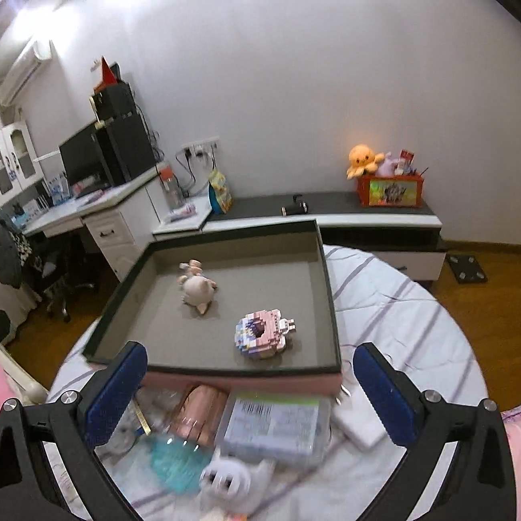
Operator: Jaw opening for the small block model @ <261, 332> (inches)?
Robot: 2.5 inches.
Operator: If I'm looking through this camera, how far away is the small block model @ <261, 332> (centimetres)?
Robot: 25.8 centimetres.
